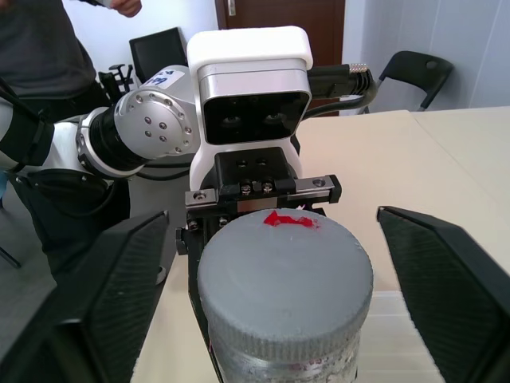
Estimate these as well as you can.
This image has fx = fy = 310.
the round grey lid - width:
4.6 cm
